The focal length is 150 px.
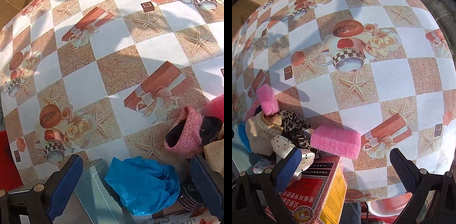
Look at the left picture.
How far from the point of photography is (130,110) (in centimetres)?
21.4

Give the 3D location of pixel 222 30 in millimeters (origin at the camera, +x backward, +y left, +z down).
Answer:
(-175, -181, -144)

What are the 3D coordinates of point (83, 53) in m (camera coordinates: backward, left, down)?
(-0.238, 0.051, -0.099)

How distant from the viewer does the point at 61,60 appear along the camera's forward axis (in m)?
0.249

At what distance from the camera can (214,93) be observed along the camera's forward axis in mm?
180

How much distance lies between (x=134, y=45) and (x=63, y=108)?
15.4 cm

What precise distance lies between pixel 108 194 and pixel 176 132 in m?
0.121

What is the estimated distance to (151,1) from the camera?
0.687 feet

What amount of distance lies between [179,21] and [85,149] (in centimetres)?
26.0

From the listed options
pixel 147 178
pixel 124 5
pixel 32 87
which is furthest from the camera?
pixel 32 87

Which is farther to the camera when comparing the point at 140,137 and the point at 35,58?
the point at 35,58

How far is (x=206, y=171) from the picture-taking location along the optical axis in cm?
7.5

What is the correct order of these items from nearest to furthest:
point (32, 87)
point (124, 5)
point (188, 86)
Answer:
point (188, 86) < point (124, 5) < point (32, 87)

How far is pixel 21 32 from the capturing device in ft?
0.951

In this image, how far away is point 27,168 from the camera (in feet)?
0.880

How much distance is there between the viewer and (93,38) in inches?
9.23

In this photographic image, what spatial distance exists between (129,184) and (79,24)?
27.6cm

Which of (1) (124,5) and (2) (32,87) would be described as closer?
(1) (124,5)

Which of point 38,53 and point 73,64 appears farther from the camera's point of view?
point 38,53

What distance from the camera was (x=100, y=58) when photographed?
0.753ft

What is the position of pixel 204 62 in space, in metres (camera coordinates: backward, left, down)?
(-0.186, -0.135, -0.077)

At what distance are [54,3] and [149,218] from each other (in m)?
0.478

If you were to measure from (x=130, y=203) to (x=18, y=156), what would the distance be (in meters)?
0.258
